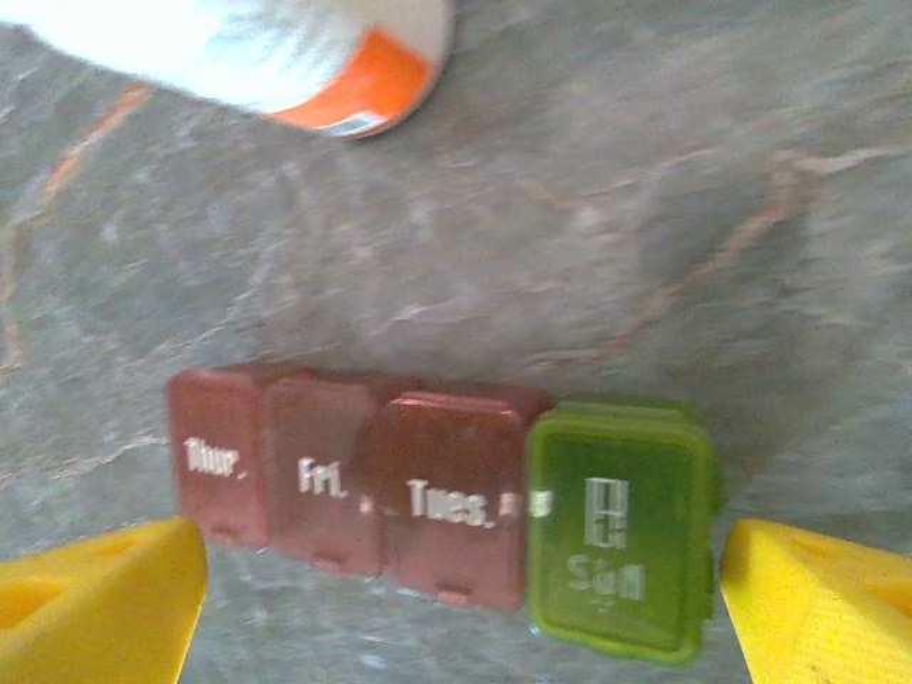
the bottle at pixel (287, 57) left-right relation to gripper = left
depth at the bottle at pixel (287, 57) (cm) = 8
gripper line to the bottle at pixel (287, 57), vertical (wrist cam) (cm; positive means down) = -7
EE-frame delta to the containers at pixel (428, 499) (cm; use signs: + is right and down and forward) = -1, 0, 1
